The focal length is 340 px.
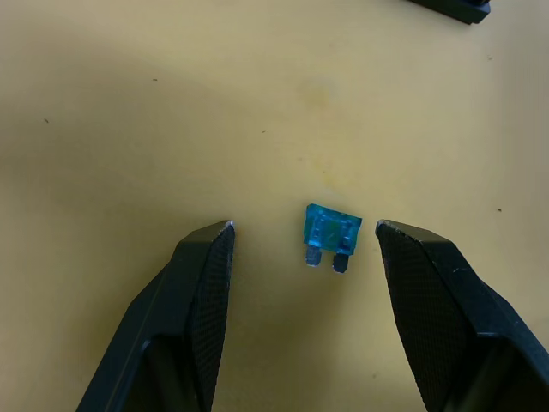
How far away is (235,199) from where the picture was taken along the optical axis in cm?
10.4

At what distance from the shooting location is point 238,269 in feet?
0.321

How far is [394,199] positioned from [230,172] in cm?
5.9

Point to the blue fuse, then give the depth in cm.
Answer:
(328, 235), 10.4 cm

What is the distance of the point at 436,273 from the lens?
66mm

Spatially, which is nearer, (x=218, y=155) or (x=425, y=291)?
(x=425, y=291)

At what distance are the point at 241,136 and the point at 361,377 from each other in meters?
0.082

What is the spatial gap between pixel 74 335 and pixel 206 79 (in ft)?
0.286

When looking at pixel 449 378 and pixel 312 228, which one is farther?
pixel 312 228

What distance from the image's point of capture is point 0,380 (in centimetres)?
7.6

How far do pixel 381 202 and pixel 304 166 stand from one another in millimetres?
30

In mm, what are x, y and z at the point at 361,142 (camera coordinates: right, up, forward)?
(33, 22, 125)

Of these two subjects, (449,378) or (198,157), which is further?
(198,157)

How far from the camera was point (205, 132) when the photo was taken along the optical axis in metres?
0.110

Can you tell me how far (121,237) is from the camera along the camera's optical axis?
0.308 feet

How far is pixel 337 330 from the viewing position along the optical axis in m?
0.098

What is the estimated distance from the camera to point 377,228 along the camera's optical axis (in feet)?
0.344

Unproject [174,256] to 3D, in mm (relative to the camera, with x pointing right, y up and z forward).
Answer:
(-21, -11, 73)
